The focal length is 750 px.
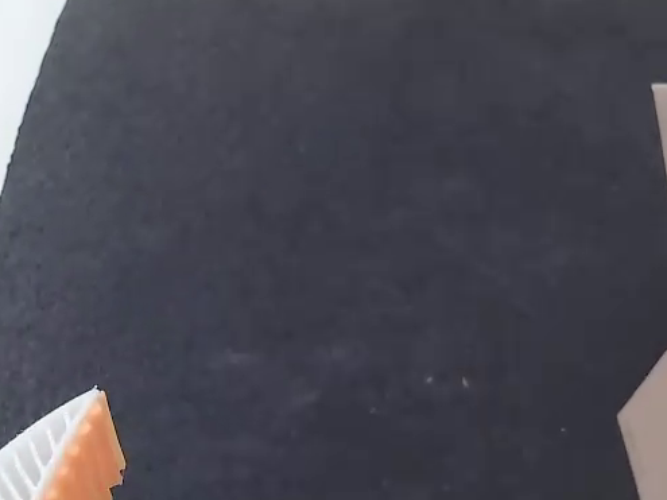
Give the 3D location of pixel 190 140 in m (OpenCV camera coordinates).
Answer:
(-0.101, -0.077, 0.508)

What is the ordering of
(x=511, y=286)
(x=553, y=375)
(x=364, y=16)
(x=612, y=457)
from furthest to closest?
1. (x=364, y=16)
2. (x=511, y=286)
3. (x=553, y=375)
4. (x=612, y=457)

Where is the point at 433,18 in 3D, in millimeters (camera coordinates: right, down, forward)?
(80, -194, 590)

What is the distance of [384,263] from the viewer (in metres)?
0.45

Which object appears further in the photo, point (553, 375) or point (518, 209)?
point (518, 209)

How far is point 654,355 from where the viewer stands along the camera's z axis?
16.08 inches

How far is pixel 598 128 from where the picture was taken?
51.5 centimetres

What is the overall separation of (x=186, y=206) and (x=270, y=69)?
14.1 centimetres

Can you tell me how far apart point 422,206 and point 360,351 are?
0.361ft

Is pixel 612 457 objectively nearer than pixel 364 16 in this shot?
Yes

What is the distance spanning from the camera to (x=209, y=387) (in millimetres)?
401

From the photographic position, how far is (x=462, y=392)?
39.8 cm

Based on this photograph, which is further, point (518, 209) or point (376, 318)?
point (518, 209)

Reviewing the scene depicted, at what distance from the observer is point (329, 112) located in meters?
0.52

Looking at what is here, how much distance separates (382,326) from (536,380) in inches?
3.67

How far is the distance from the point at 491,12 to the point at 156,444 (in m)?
0.44

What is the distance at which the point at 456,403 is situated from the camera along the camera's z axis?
394 mm

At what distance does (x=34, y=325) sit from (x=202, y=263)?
117 mm

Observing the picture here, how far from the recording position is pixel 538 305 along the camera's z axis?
43.0 centimetres

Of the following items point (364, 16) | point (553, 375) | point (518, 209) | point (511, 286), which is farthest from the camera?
point (364, 16)

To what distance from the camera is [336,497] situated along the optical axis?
365mm

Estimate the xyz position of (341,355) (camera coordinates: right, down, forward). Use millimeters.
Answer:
(4, 58, 413)

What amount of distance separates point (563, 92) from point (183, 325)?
33.0 cm
